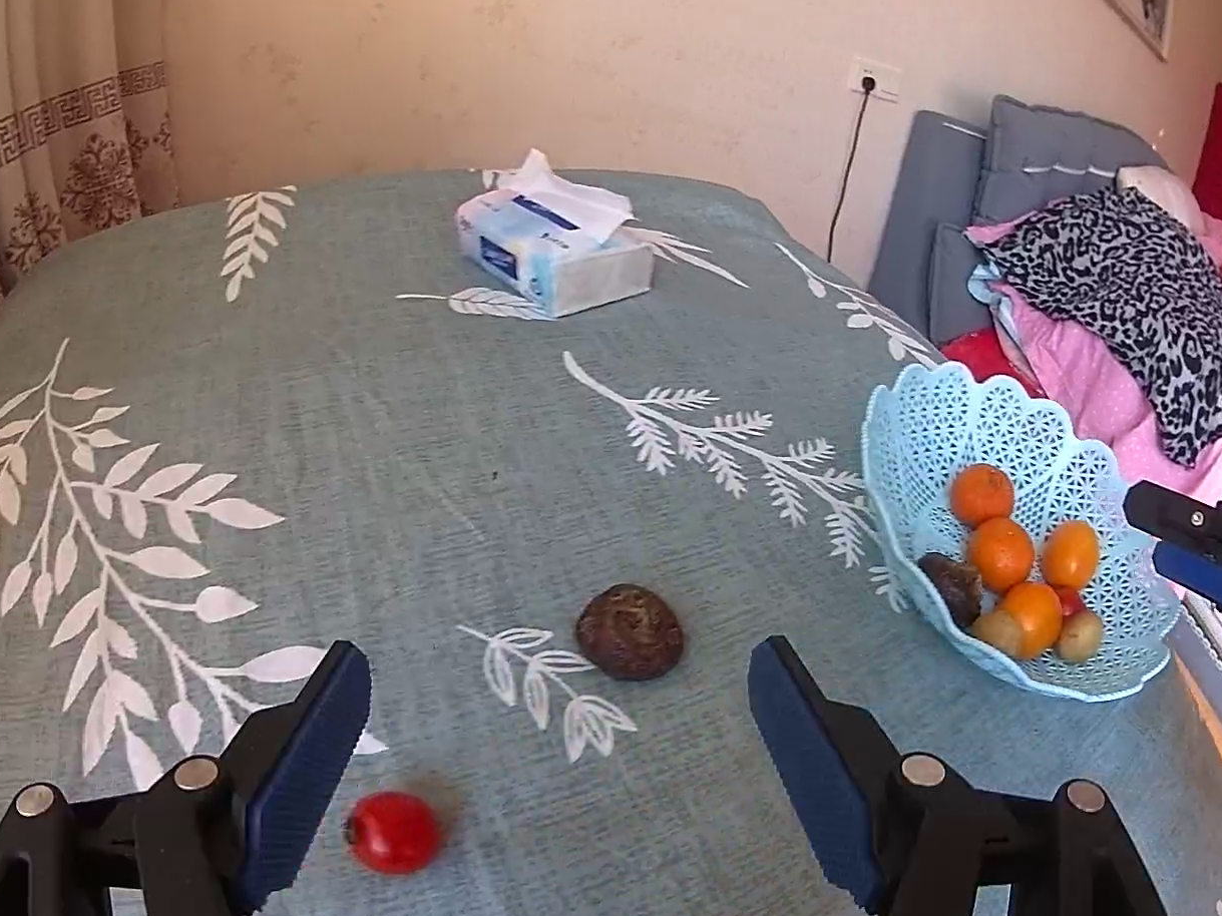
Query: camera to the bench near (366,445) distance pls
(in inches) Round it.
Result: 12 in
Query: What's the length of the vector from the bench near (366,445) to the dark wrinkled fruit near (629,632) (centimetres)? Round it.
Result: 17 cm
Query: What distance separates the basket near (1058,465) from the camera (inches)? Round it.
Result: 12 in
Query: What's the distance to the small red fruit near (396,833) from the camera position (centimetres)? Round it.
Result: 16 cm
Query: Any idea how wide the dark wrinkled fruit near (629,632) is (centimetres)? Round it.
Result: 4 cm
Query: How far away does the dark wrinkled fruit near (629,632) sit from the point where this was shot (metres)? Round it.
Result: 0.22 m
